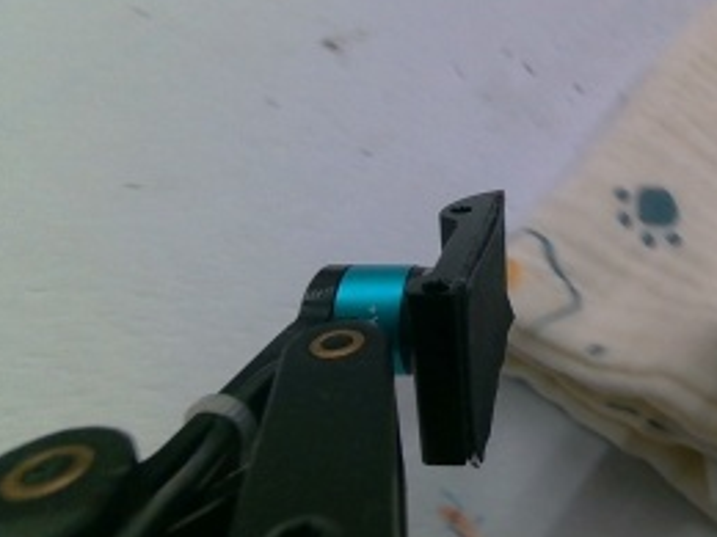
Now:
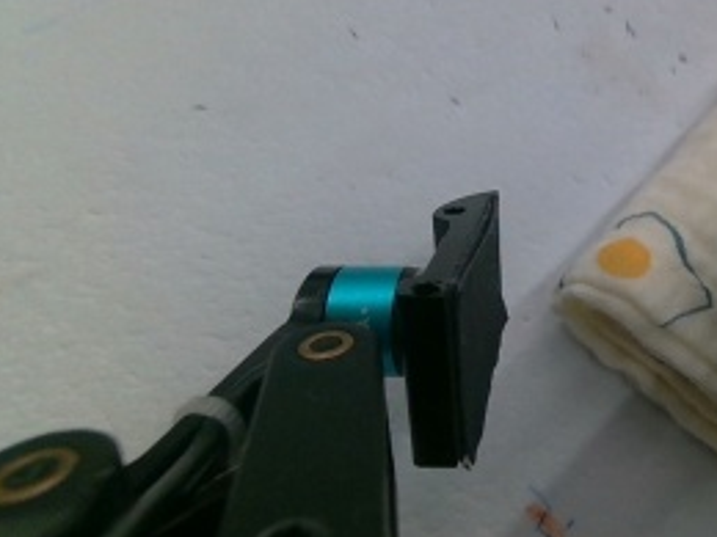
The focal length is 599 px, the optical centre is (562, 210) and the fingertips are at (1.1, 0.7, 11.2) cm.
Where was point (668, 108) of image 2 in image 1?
[565, 135]
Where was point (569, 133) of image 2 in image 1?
[473, 169]
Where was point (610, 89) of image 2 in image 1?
[510, 125]
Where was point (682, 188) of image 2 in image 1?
[559, 204]
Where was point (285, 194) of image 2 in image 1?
[213, 254]
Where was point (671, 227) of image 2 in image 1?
[544, 239]
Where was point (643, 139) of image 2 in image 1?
[541, 166]
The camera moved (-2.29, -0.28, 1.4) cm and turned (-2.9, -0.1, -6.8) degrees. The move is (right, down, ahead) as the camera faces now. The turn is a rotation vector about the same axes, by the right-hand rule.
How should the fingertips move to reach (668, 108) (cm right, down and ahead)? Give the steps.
Same point in image 1: (565, 135)
Lens distortion: small
With the camera's turn undone = (565, 135) rotated by (2.9, 0.1, 6.8) degrees = (577, 105)
Disparity in x = 577 - 668 = -91 px
Pixels from centre = 577 - 562 = 15 px
Depth = (focal length * move right - pixels from centre * move ahead) / disparity = (599 * (-2.29) - 15 * 1.4) / (-91) = (-1371.71 - 21) / (-91) = -1392.71 / (-91) = 15.3 cm
Right of the camera = (x - centre x) * depth / focal length = (668 - 562) * 15.3 / 599 = 2.7 cm
Down from the camera = (y - centre y) * depth / focal length = (108 - 210) * 15.3 / 599 = -2.6 cm
From the fingertips = (right, down, depth) - fingertips = (2.7, -2.6, 15.3) - (1.1, 0.7, 11.2) = (1.6, -3.3, 4.1) cm
Would the fingertips close on that exact spot? no
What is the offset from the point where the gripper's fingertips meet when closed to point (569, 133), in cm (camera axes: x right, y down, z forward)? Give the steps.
Same point in image 1: (473, 169)
Lens distortion: small
With the camera's turn undone = (473, 169) rotated by (2.9, 0.1, 6.8) degrees = (481, 128)
Disparity in x = 481 - 569 = -88 px
Pixels from centre = 481 - 562 = -81 px
Depth = (focal length * move right - pixels from centre * move ahead) / disparity = (599 * (-2.29) - (-81) * 1.4) / (-88) = (-1371.71 - (-113.4)) / (-88) = -1258.31 / (-88) = 14.3 cm
Right of the camera = (x - centre x) * depth / focal length = (569 - 562) * 14.3 / 599 = 0.2 cm
Down from the camera = (y - centre y) * depth / focal length = (133 - 210) * 14.3 / 599 = -1.8 cm
From the fingertips = (right, down, depth) - fingertips = (0.2, -1.8, 14.3) - (1.1, 0.7, 11.2) = (-0.9, -2.5, 3.1) cm
Would the fingertips close on that exact spot? no
